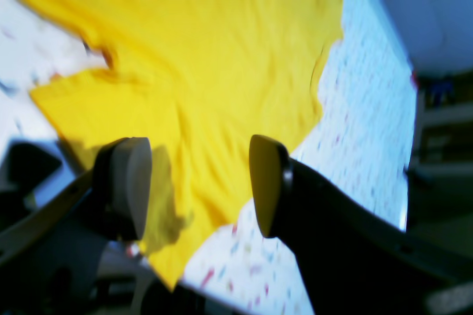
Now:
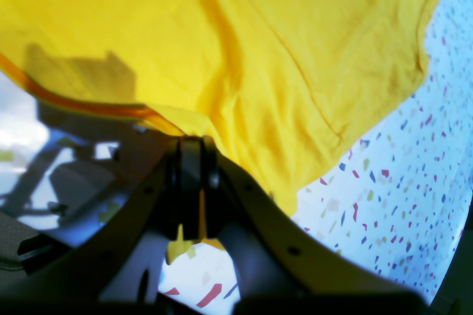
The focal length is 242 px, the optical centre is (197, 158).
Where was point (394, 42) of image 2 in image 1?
[294, 98]
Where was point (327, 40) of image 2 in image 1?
[249, 105]
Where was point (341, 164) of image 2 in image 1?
hidden
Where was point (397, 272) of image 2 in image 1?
hidden
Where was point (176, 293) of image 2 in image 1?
[183, 280]
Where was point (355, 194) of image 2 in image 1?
hidden
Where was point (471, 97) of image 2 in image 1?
[366, 120]
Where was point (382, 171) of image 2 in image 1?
hidden
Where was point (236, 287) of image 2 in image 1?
[223, 274]
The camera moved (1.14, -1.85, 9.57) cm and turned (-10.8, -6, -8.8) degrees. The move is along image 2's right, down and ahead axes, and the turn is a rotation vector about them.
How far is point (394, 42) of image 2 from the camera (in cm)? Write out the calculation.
Same point in image 1: (294, 98)
Lens distortion: small
With the camera's turn undone = (294, 98) rotated by (10.8, 6, 8.8) degrees = (345, 62)
Shift in x = 345 - 394 = -49 px
Pixels from centre = 345 - 197 = 148 px
Depth = (focal length * move right - pixels from centre * move ahead) / shift = (242 * 1.14 - 148 * 9.57) / (-49) = (275.88 - 1416.36) / (-49) = -1140.48 / (-49) = 23.3 cm
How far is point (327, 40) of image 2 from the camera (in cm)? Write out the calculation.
Same point in image 1: (249, 105)
Lens distortion: small
With the camera's turn undone = (249, 105) rotated by (10.8, 6, 8.8) degrees = (292, 64)
Shift in x = 292 - 327 = -35 px
Pixels from centre = 292 - 197 = 95 px
Depth = (focal length * move right - pixels from centre * move ahead) / shift = (242 * 1.14 - 95 * 9.57) / (-35) = (275.88 - 909.15) / (-35) = -633.27 / (-35) = 18.1 cm
